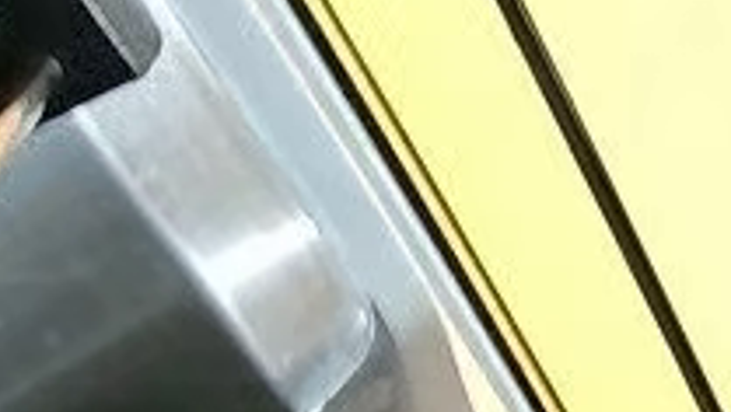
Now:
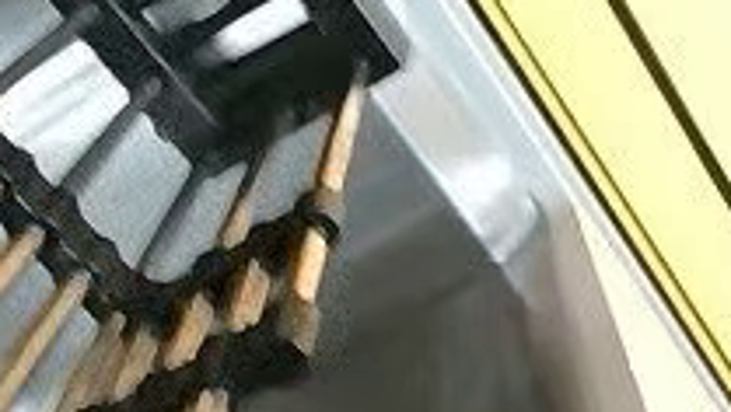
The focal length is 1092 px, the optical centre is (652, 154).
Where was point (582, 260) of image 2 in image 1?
[451, 401]
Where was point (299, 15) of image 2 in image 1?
out of view
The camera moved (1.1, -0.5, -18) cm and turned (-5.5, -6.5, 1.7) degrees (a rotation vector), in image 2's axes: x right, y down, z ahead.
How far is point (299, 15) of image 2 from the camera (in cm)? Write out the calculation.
In image 1: out of view, so can't triangulate
Depth ≈ 41.0 cm
